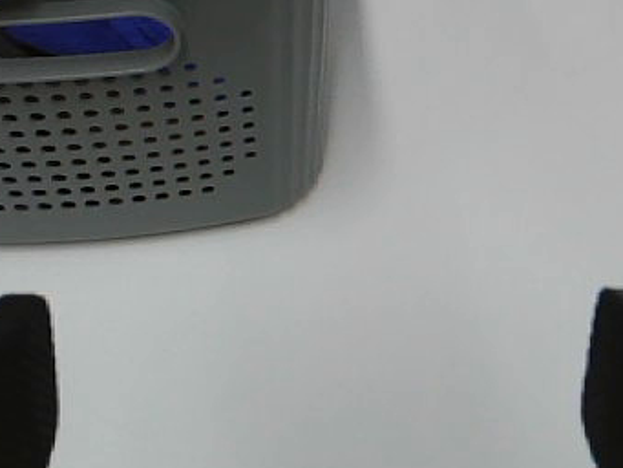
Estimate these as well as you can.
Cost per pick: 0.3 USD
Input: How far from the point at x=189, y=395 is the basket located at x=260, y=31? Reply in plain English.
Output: It's about 15.5 cm.
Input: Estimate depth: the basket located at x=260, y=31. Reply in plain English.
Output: I'd say 32.4 cm.
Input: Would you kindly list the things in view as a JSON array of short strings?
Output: ["grey perforated basket", "blue item inside the basket", "white surface", "two black gripper fingers"]
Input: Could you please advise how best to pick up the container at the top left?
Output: Grip it by the handle opening.
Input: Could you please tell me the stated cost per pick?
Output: 0.3 USD
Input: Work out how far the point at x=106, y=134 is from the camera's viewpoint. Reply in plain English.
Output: 35.6 cm.
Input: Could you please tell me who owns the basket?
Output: I'm sorry, but I can't tell who owns it from the photo.
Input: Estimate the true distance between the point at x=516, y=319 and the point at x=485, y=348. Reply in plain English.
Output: Around 2.1 cm, point to point.
